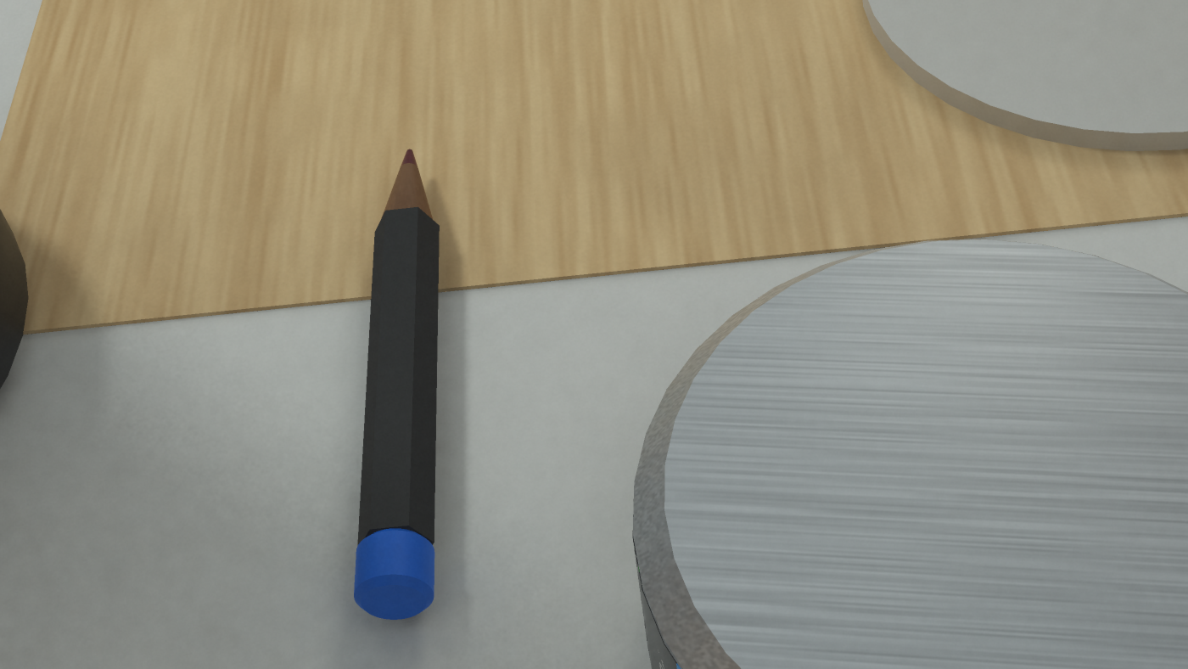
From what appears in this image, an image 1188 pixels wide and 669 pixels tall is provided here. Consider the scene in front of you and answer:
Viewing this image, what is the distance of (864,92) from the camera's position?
27.8 cm

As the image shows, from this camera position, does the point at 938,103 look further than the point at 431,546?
Yes

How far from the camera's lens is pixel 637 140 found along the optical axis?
0.275 metres

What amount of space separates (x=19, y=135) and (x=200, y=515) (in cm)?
10.1

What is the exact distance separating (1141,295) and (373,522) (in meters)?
0.105

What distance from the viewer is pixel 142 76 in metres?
0.301

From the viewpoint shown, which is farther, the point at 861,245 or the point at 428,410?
the point at 861,245

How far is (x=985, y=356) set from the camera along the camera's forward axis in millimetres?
193

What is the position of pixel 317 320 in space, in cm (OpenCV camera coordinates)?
(-4.5, -0.2, 25.5)

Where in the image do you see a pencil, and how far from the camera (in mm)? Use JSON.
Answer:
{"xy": [400, 409], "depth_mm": 227}

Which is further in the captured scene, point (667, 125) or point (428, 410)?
point (667, 125)

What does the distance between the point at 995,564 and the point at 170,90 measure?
0.622 feet

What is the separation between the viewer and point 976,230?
0.832 feet

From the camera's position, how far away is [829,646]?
0.169 metres

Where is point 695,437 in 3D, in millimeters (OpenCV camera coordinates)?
(12, 12, 189)

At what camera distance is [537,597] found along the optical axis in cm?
21.7

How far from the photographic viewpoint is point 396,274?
0.245 metres
